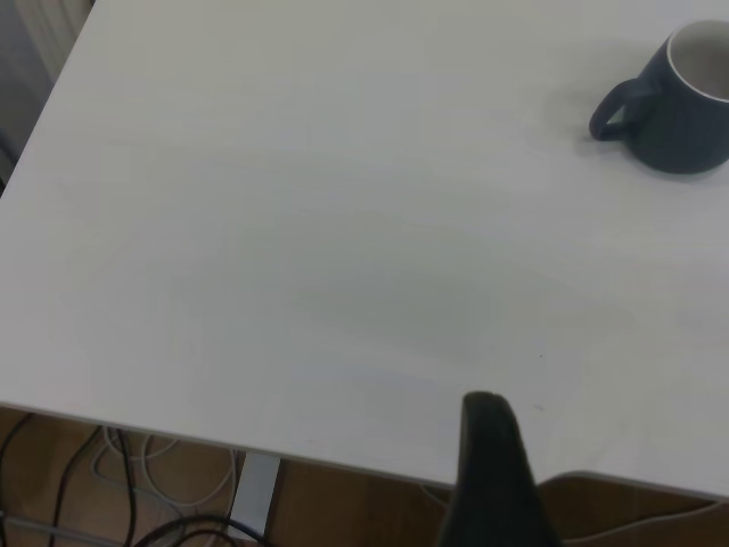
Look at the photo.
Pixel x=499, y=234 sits 53.5 cm from the camera.
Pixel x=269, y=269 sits 52.0 cm from the camera.
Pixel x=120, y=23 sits 61.9 cm from the camera.
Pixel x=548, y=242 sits 53.3 cm from the camera.
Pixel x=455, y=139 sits 57.2 cm from the camera.
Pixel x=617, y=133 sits 55.5 cm from the camera.
